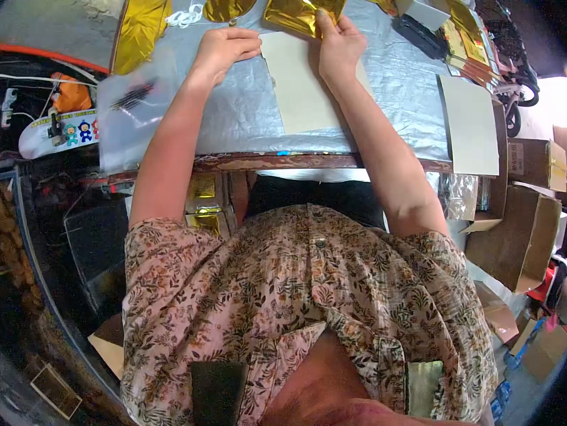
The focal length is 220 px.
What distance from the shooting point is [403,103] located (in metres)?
0.313

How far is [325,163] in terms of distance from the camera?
336 mm

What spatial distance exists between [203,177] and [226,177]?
11.9cm

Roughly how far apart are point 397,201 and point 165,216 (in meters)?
0.315

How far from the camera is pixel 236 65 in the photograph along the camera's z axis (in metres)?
0.320

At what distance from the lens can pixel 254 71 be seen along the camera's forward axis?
320 millimetres

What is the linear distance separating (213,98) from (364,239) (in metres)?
0.337

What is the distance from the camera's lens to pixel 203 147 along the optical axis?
356 mm

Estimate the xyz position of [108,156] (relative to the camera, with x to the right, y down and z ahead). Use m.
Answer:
(-0.371, -0.124, 0.346)

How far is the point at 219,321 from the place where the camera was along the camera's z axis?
0.191 meters

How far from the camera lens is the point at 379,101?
0.317 meters

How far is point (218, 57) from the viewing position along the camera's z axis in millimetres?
240

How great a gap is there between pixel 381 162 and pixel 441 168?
0.160 m

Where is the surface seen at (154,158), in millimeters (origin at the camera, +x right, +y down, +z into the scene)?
(-166, -72, 243)

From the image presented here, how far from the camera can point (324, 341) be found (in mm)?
177

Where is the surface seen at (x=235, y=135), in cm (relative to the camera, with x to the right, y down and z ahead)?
(-7.9, -13.1, 34.6)

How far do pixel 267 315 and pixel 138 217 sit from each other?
20.4cm
